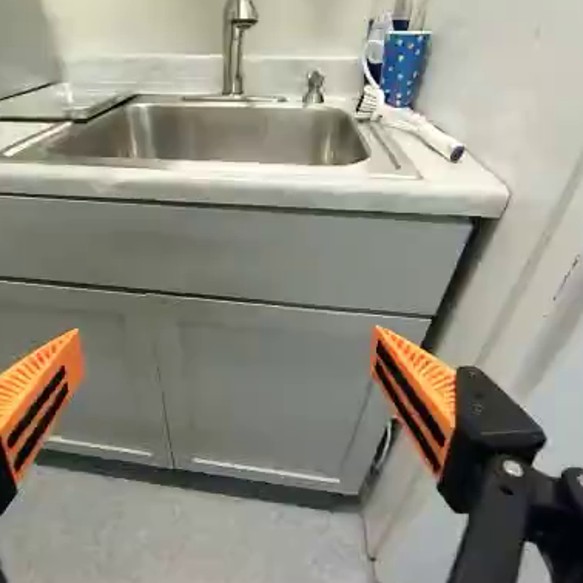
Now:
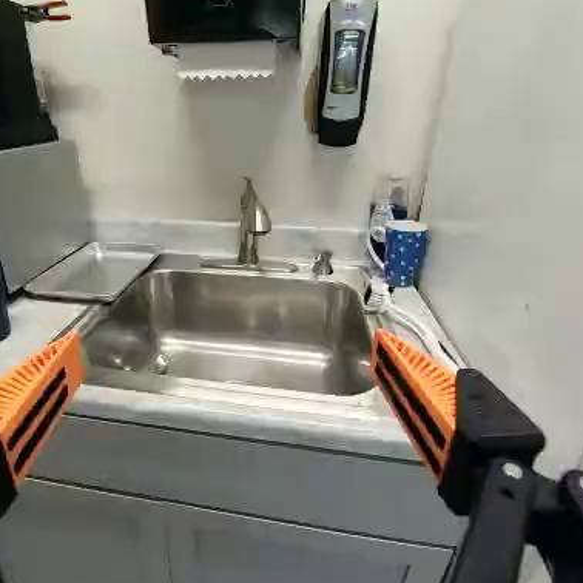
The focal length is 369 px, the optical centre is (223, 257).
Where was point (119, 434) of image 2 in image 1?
[94, 215]
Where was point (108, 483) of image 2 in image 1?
[89, 277]
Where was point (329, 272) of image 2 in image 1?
[320, 101]
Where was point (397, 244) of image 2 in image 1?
[395, 53]
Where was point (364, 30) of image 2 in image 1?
out of view
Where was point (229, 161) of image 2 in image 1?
out of view
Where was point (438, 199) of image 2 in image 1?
out of view
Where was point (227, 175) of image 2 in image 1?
out of view
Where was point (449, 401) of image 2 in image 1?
on the gripper
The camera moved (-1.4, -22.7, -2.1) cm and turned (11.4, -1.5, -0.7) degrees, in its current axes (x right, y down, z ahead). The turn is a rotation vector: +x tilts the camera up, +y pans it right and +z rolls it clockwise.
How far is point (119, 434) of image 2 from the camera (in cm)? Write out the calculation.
Match in image 1: (94, 215)
Lens distortion: small
Without the rotation = (94, 215) rotated by (-11.4, 1.5, 0.7) degrees = (105, 287)
Disparity in y = 287 - 434 = -147 px
Pixels from centre = 287 - 257 = 30 px
Depth = (focal length * move down - pixels from centre * move ahead) / disparity = (369 * (-22.7) - 30 * (-2.1)) / (-147) = (-8376.3 - (-63)) / (-147) = -8313.3 / (-147) = 56.6 cm
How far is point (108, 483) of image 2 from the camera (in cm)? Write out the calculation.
Match in image 1: (89, 277)
Lens distortion: small
Without the rotation = (89, 277) rotated by (-11.4, 1.5, 0.7) degrees = (95, 350)
Disparity in y = 350 - 483 = -133 px
Pixels from centre = 350 - 257 = 93 px
Depth = (focal length * move down - pixels from centre * move ahead) / disparity = (369 * (-22.7) - 93 * (-2.1)) / (-133) = (-8376.3 - (-195.3)) / (-133) = -8181 / (-133) = 61.5 cm
